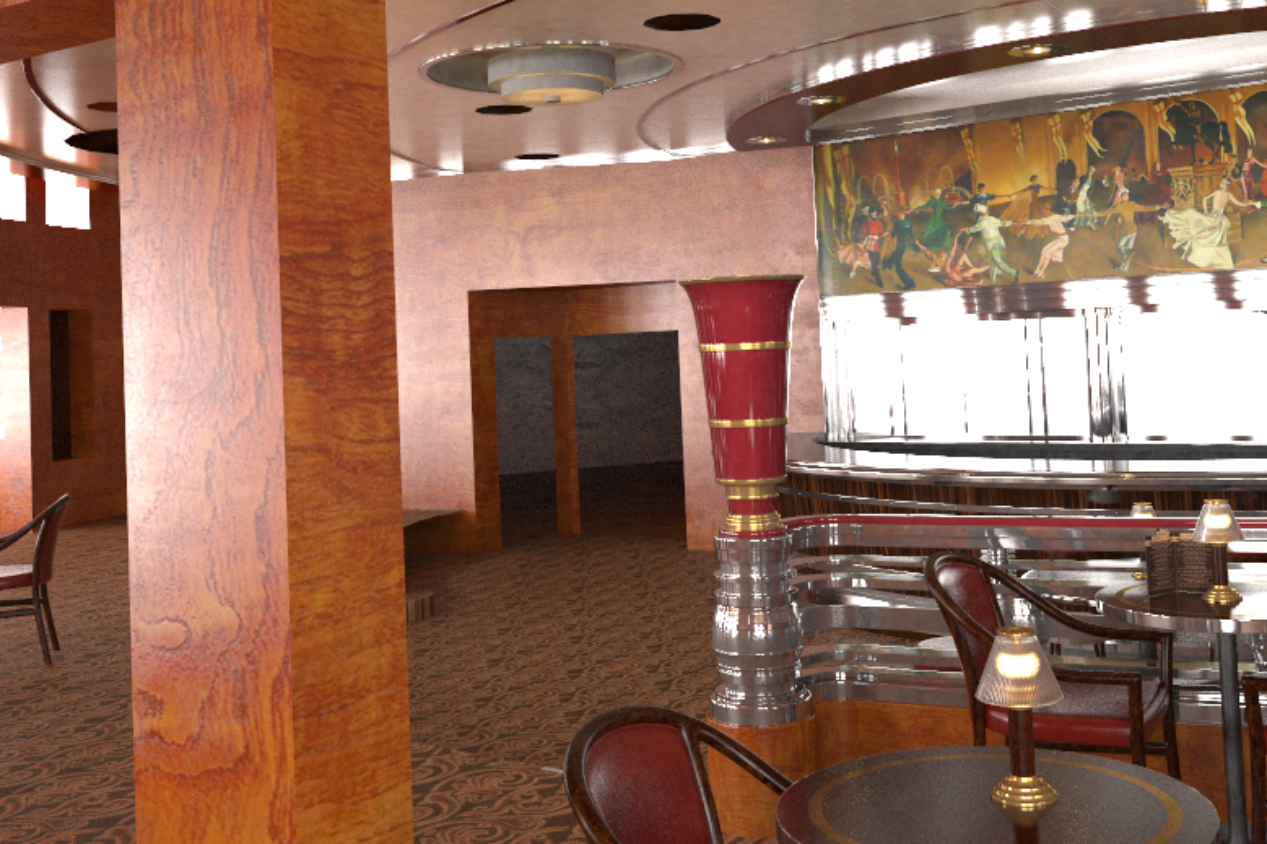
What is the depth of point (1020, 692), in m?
2.12
